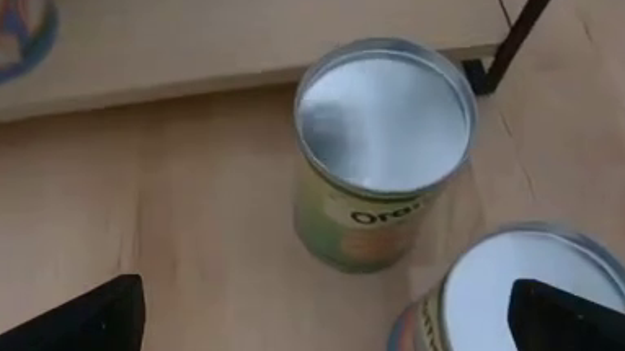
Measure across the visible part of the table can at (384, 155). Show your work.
Actual span ≈ 5.9 cm
Opposite edges: (302, 155), (465, 155)
Apparent span = 465 − 302 = 163 px
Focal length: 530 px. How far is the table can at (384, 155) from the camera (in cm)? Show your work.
Depth = focal length × actual span ÷ apparent span = 530 × 5.9 ÷ 163 = 19.2 cm
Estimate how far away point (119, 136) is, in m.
0.30
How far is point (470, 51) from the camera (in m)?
0.28
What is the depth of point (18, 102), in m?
0.26
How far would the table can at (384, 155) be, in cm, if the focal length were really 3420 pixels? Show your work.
Depth = focal length × actual span ÷ apparent span = 3420 × 5.9 ÷ 163 = 123.8 cm
